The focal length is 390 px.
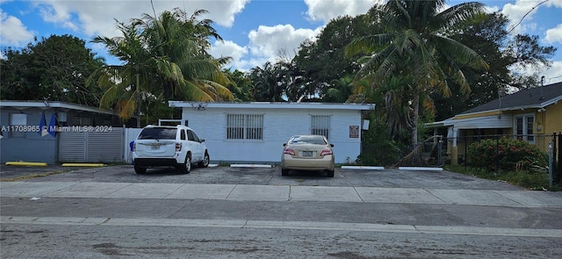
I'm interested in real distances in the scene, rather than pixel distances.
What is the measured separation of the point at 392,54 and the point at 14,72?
24985 mm

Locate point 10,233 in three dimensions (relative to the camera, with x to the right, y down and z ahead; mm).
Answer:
(-4483, 1720, 6520)

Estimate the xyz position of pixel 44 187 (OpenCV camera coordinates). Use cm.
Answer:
(-651, 159, 1080)

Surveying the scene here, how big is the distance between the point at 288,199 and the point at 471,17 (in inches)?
545

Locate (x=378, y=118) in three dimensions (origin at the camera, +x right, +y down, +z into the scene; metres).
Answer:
(5.26, -0.57, 21.08)

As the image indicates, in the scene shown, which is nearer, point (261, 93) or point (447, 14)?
point (447, 14)

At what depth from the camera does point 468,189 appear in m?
11.0

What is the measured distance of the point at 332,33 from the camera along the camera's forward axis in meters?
39.2

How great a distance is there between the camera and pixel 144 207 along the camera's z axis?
8586mm

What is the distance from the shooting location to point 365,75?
19219mm

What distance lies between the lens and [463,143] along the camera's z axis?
24.2 meters

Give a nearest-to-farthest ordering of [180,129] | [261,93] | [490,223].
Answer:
[490,223] < [180,129] < [261,93]

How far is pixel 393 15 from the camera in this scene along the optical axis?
19.0 m

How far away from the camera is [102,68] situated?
784 inches

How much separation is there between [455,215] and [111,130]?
15313 mm

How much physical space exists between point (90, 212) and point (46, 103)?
11.5 meters

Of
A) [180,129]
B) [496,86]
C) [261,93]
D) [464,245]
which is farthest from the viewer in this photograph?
[261,93]

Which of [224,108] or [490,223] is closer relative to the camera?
[490,223]

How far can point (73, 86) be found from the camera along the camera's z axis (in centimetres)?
2664

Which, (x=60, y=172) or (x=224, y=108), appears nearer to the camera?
(x=60, y=172)

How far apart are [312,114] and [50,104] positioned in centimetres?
1170

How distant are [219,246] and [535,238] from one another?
5.20 meters

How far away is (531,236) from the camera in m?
6.67
